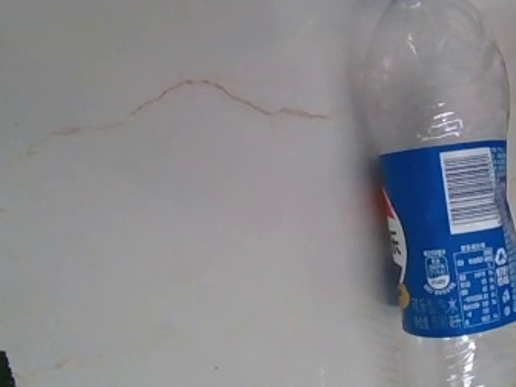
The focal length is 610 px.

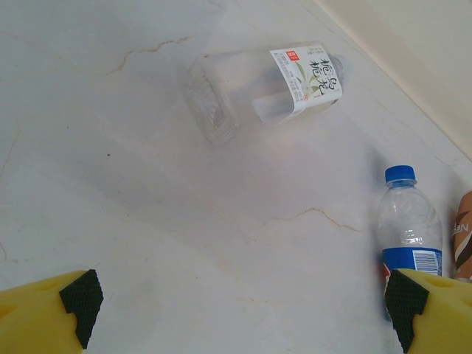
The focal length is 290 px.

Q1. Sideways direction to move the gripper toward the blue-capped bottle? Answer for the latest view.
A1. right

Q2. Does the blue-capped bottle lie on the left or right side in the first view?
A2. right

